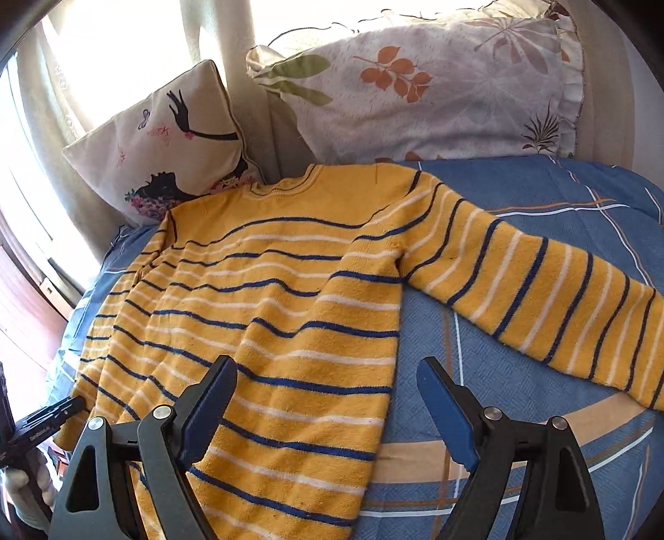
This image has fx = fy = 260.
From this vantage point, how far off is the sweater near 280,308? In centimeters, please. Answer in JSON. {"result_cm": 21}
Along the viewing direction, how far away is the pillows near 420,82? In centimeters, please. Answer in JSON. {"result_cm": 24}
What's the distance to the spot at 156,296 from the camera position? In centimeters, please. Answer in JSON. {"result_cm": 29}
